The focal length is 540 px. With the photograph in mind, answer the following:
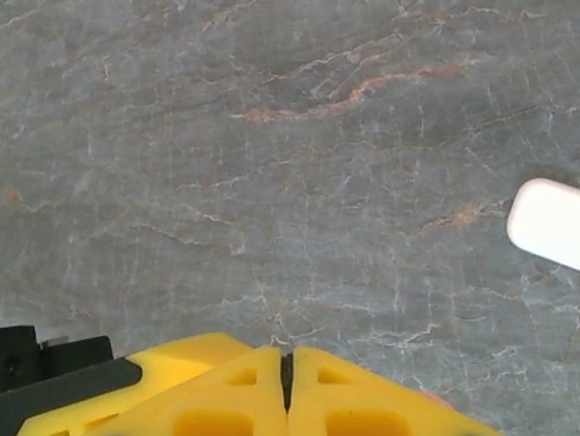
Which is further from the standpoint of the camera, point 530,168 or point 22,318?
point 22,318

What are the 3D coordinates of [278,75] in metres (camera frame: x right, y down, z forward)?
(-0.009, -0.108, 0.404)

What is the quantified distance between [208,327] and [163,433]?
0.34 m

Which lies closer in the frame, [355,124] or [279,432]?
[279,432]

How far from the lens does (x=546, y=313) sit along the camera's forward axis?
327mm

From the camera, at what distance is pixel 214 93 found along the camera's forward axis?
421 millimetres

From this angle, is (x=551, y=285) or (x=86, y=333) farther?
(x=86, y=333)

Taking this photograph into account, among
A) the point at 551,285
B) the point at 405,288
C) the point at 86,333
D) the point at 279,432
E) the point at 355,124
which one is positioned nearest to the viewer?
the point at 279,432

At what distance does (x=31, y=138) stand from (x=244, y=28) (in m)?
0.22

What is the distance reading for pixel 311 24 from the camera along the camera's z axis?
0.40 m

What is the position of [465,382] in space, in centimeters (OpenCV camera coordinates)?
(10.7, 9.9, 33.8)

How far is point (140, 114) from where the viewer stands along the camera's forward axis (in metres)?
0.44

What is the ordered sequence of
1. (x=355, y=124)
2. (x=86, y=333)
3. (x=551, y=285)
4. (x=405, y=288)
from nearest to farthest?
1. (x=551, y=285)
2. (x=405, y=288)
3. (x=355, y=124)
4. (x=86, y=333)

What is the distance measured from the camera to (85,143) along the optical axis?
0.46m

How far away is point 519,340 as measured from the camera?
1.083 feet

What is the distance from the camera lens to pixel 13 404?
115 millimetres

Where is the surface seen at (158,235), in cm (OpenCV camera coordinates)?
(-10.1, 1.3, 42.2)

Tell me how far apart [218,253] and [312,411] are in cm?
33.6

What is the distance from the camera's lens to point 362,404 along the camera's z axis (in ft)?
0.24

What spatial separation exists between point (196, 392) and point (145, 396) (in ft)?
0.14

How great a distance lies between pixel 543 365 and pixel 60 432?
0.29 meters

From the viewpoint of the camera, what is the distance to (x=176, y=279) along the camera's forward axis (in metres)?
0.41

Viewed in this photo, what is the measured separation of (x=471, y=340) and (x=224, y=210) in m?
0.19
